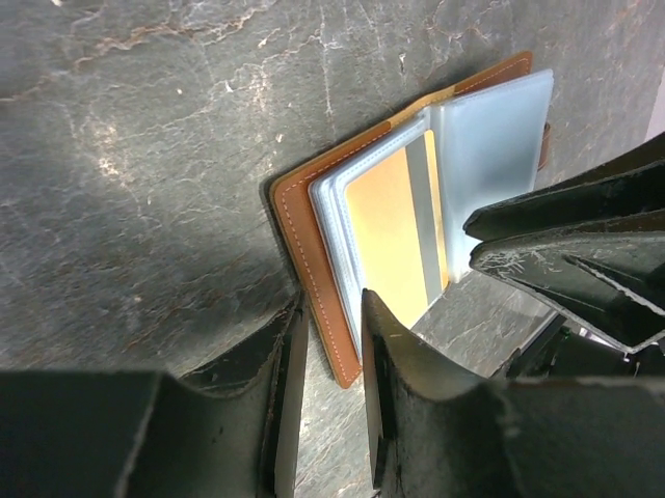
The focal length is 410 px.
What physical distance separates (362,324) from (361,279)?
0.03m

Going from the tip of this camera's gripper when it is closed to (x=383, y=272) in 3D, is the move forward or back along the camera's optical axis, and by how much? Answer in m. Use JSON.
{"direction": "forward", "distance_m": 0.019}

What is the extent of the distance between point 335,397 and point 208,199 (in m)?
0.12

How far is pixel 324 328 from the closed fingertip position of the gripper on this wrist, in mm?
17

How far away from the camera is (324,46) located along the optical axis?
13.2 cm

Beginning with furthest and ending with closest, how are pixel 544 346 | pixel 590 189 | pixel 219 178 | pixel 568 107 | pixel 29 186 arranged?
pixel 544 346 → pixel 568 107 → pixel 590 189 → pixel 219 178 → pixel 29 186

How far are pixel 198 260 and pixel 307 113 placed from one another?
0.06m

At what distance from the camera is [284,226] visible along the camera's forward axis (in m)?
0.14

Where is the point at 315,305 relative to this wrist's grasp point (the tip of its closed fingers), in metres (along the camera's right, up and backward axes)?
(-0.007, -0.001, -0.006)

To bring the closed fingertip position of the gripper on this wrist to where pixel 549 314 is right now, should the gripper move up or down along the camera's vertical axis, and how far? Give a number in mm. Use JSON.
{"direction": "down", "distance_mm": 48}

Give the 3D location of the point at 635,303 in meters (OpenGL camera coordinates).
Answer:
(0.127, -0.023, -0.172)

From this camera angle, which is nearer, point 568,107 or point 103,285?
point 103,285

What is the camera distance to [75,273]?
98mm

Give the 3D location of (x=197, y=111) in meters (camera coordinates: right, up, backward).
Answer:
(-0.038, 0.037, -0.109)

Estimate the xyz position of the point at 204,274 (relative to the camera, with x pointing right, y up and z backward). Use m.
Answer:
(-0.041, -0.007, -0.123)

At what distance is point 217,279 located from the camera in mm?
127

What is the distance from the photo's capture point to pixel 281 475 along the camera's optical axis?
77 millimetres

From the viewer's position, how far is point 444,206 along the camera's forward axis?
0.19m

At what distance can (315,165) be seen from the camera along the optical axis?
136 mm

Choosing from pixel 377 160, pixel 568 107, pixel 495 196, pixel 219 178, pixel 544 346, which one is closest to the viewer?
pixel 219 178

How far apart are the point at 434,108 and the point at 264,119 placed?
7.9cm

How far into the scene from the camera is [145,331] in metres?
0.12

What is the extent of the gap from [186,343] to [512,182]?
171mm

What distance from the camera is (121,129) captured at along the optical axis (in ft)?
0.32

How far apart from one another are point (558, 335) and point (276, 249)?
0.38 metres

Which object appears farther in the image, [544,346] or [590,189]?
[544,346]

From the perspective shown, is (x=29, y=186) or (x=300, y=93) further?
(x=300, y=93)
